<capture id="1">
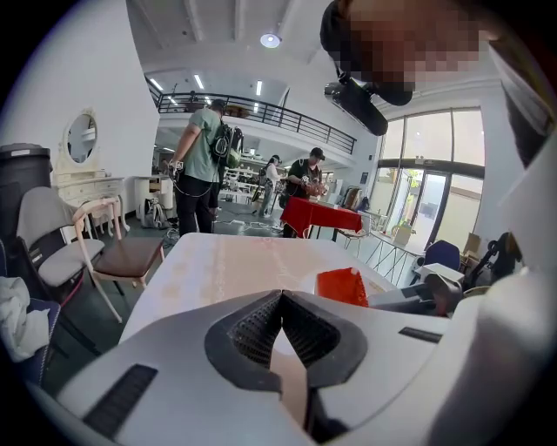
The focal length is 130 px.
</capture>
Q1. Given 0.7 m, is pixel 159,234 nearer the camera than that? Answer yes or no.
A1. no

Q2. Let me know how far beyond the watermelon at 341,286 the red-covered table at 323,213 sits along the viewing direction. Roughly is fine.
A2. It's 1.2 m deeper.

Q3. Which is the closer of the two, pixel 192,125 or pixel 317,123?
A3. Pixel 192,125 is closer.

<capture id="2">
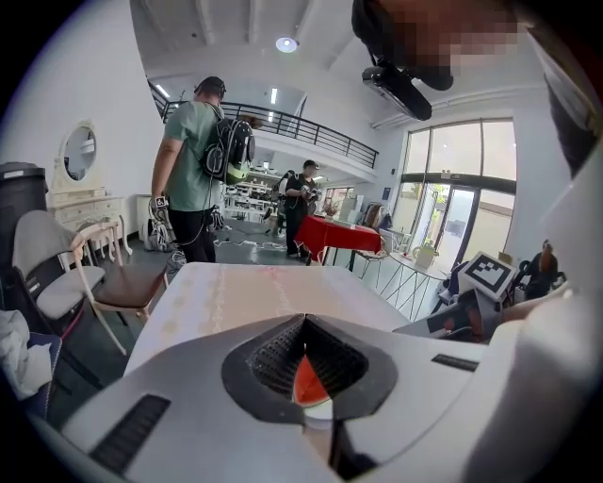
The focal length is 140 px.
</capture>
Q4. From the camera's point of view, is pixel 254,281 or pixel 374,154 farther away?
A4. Pixel 374,154 is further away.

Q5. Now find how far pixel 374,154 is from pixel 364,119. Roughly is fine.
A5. Best guess: 1.4 m.

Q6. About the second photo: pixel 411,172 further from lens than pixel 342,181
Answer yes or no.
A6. no

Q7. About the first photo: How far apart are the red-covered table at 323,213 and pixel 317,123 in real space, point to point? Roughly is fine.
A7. I'd say 4.8 m.

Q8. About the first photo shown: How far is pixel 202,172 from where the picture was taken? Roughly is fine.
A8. Close to 0.9 m.

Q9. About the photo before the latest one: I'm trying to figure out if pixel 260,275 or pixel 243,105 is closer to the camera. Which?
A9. The closer one is pixel 260,275.

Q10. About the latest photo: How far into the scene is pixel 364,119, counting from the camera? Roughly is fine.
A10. About 4.1 m.

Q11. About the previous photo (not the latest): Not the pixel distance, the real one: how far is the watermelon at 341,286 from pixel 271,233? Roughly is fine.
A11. 2.2 m or so.

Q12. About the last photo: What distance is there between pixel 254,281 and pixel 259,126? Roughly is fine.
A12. I'd say 5.3 m.

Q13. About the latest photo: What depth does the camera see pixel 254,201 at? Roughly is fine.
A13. That's 4.3 m.

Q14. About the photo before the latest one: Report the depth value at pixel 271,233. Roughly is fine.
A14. It's roughly 2.3 m from the lens.

